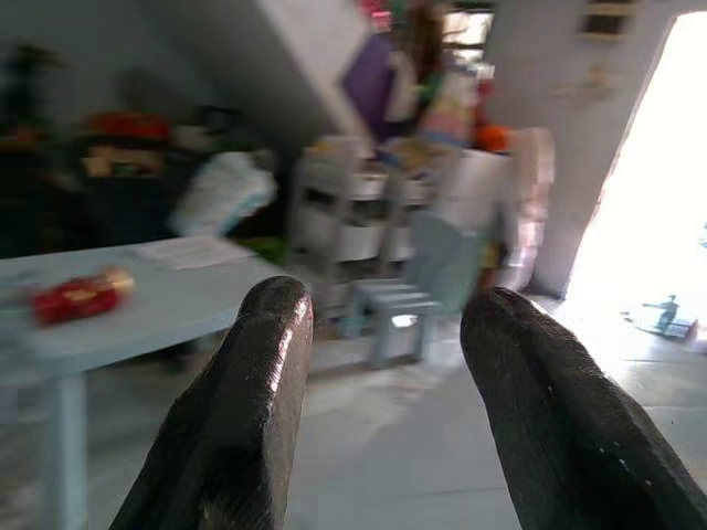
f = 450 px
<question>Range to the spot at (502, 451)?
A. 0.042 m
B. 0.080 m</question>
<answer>B</answer>
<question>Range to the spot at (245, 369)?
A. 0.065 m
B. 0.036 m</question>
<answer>A</answer>
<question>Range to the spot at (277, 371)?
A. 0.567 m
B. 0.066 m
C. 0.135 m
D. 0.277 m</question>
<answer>B</answer>
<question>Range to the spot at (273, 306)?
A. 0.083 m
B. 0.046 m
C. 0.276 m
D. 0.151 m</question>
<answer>A</answer>
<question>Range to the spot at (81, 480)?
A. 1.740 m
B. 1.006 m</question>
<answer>B</answer>
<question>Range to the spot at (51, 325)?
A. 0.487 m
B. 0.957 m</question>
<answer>B</answer>
